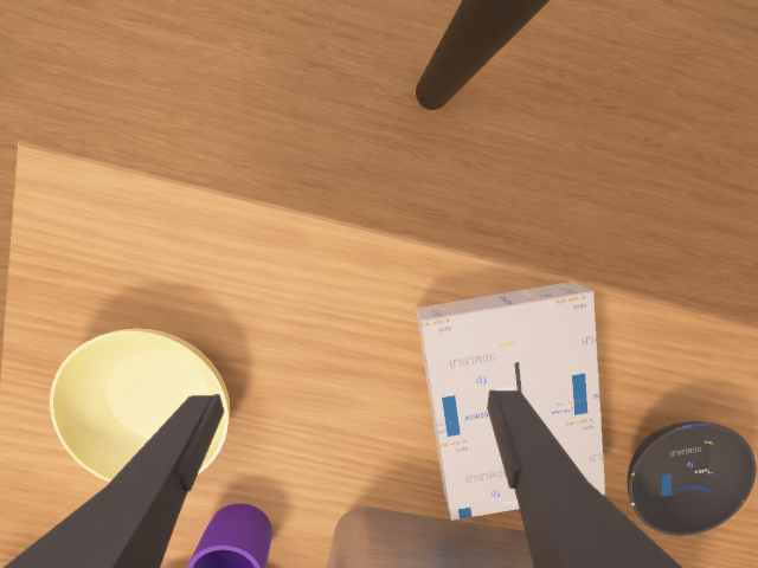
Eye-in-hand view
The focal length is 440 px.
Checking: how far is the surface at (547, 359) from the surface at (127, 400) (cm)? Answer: 27.3 cm
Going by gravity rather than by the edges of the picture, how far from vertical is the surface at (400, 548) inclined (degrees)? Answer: 0°
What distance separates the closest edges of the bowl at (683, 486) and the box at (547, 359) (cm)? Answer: 1.6 cm
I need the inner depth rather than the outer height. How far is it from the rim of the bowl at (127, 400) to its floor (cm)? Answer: 2.4 cm
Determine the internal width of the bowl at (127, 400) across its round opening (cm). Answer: 10.2 cm
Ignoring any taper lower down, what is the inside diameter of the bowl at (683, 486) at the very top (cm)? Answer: 8.2 cm
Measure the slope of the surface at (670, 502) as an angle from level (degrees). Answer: 47°
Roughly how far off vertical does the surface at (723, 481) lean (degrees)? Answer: 38°
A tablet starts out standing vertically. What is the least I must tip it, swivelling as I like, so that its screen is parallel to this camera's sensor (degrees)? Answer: 77°
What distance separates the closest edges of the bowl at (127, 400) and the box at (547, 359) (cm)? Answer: 12.5 cm
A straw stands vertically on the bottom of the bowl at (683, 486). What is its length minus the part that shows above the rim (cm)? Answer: 2.0 cm
